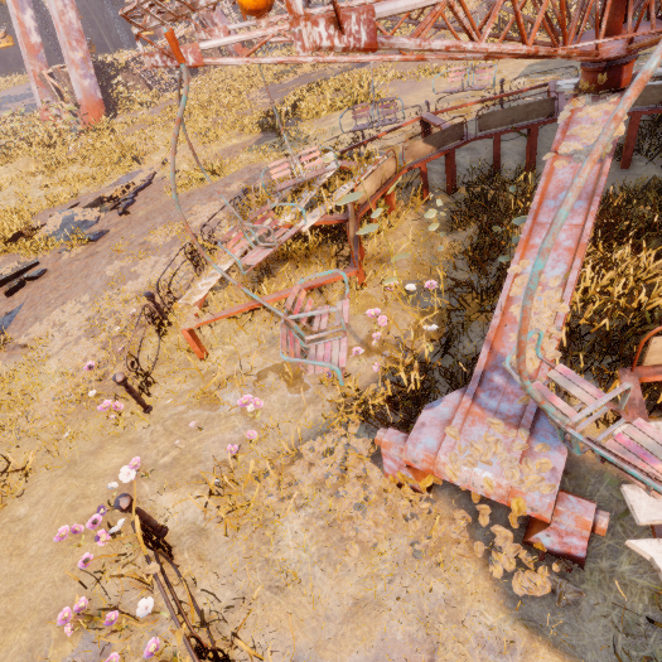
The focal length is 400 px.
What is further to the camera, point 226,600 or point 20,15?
point 20,15

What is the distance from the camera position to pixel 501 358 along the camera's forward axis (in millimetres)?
3824

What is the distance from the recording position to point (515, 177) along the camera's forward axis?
8.82 metres

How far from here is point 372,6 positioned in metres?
1.81

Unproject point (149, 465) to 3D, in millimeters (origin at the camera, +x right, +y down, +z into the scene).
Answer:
(-2259, 1689, 5053)

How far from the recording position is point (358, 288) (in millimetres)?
6496

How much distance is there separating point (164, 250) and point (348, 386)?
7065mm

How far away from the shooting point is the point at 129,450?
5.33 m

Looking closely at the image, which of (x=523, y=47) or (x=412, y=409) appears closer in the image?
(x=523, y=47)

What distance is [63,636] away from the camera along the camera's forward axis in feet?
12.4

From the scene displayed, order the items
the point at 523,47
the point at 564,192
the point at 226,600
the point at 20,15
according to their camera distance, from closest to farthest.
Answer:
1. the point at 523,47
2. the point at 226,600
3. the point at 564,192
4. the point at 20,15

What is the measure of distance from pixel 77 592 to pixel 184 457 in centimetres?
160

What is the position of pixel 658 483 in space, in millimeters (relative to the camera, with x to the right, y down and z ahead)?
(1661, 773, 1999)

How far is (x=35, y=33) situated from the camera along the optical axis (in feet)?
103

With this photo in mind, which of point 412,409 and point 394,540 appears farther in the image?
point 412,409

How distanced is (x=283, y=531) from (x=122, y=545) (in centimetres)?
181

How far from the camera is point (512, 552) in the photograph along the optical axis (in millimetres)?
3303

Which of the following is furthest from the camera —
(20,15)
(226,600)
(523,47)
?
(20,15)

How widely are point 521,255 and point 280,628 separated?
165 inches

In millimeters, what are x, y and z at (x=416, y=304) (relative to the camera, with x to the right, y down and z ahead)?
(1303, -394, 6077)

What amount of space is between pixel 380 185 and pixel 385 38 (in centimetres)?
597

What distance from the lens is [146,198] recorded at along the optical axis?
1467cm

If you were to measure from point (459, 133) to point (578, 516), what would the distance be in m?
7.78
